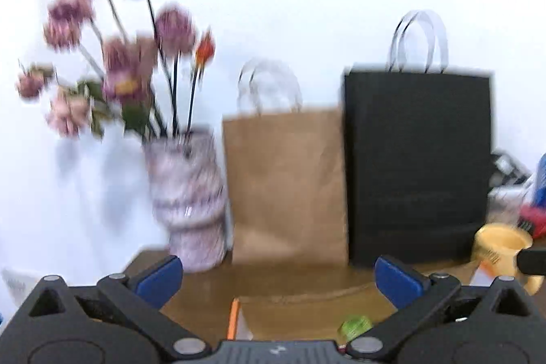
(1) What's the span of the brown paper bag at (x=284, y=158) along its longest direction? Measure in meters. Roughly is fine. Number only.
Solution: 0.35
(2) Measure the width of the vase from the image. Measure in meters. Roughly is fine. Number only.
Solution: 0.13
(3) For a 0.33 m opening, is the brown paper bag at (x=284, y=158) narrow enough? Return a boolean.
Solution: True
